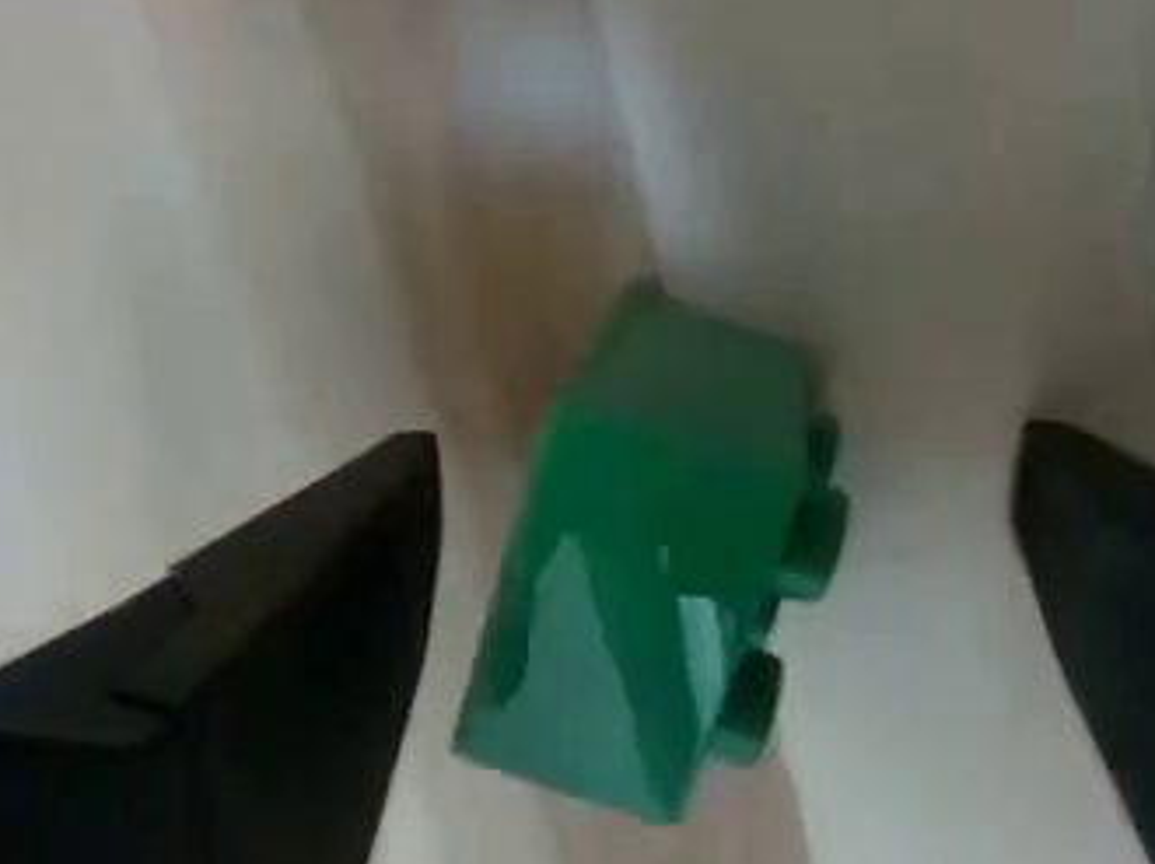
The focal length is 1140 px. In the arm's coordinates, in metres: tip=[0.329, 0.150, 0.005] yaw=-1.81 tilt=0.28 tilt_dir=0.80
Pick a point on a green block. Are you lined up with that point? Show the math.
Green block: pixel (677, 529)
Where the gripper would land: (727, 488)
Gap right in the image ≈ 0.001 m
Gap up in the image ≈ 0.008 m, after correcting for the viewing angle (in raw pixels, the point is below the landing spot)
Image right, in the arm's axes = (cos(yaw), sin(yaw)) = (cos(-1.81), sin(-1.81)) = (-0.237, -0.972)
Image up, in the arm's axes = (-sin(yaw), cos(yaw)) = (0.972, -0.237)
Move = gap right × image right + gap up × image up = 0.001 × (-0.237, -0.972) + 0.008 × (0.972, -0.237) = (0.008, -0.003) m
New position = tip + move = (0.329, 0.150) + (0.008, -0.003) = (0.337, 0.147) m
Length of the move = √(0.008² + (-0.003)²) = 0.009 m
Lined up (within 0.02 m)? 0.009 < 0.02, so yes
